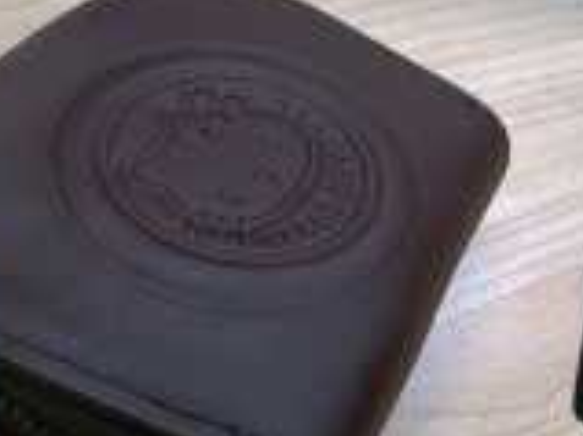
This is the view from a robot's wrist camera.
Query: Tell me which of point (x=372, y=335) and point (x=570, y=188) is more distant from the lens.
Result: It's point (x=570, y=188).
Query: how far away is point (x=361, y=122) from the camera in this shot
Result: It's about 150 mm away.
Query: which of point (x=240, y=163) and point (x=445, y=104) does the camera see from farther away
Result: Farther: point (x=445, y=104)
Query: What's the distance between point (x=570, y=188) and point (x=445, y=104)?
Result: I'd say 53 mm.
Query: Depth reading at point (x=115, y=82)?
Result: 139 mm from the camera.
Query: please estimate depth for point (x=78, y=430)
Result: Approximately 105 mm.
